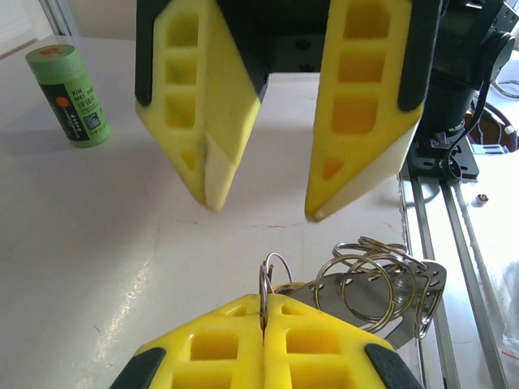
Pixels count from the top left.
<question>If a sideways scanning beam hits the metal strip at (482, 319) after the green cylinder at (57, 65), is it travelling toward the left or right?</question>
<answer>right</answer>
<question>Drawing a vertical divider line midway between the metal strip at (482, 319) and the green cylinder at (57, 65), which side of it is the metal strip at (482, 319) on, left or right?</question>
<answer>right</answer>
